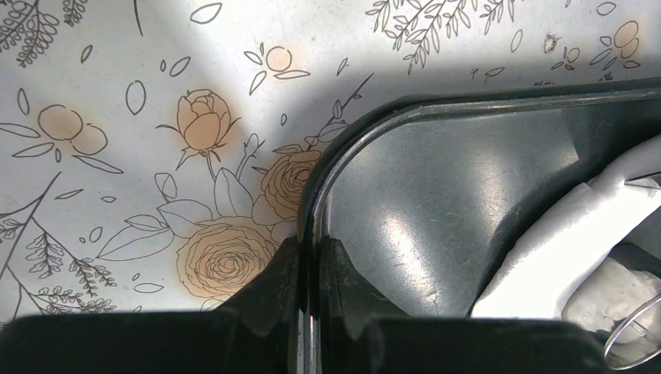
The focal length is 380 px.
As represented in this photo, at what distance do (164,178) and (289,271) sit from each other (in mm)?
52

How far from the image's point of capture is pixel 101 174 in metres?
0.113

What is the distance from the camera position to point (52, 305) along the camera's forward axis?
12.7 cm

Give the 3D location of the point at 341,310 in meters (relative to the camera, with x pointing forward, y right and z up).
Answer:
(0.075, 0.002, -0.025)

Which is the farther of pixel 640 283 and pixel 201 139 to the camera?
pixel 640 283

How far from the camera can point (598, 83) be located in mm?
145

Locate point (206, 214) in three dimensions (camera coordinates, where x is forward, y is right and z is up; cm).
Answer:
(13.1, -4.3, -1.0)

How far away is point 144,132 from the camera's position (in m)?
0.111

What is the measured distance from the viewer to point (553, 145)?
17.1cm

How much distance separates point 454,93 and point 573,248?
0.380 ft

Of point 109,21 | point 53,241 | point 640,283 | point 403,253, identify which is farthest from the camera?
point 640,283

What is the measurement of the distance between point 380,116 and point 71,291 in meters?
0.122

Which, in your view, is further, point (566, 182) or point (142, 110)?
point (566, 182)

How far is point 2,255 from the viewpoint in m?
0.114

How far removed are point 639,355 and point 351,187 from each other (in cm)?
22.1

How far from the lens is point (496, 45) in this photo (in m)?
0.137

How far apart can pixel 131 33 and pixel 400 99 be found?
0.274 feet

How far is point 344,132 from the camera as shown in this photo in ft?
0.403

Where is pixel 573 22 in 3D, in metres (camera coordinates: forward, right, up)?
(0.143, 0.089, 0.060)

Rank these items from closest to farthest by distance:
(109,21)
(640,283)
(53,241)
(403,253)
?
(109,21), (53,241), (403,253), (640,283)

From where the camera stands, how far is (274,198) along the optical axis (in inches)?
5.37

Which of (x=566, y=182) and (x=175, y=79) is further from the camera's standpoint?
(x=566, y=182)
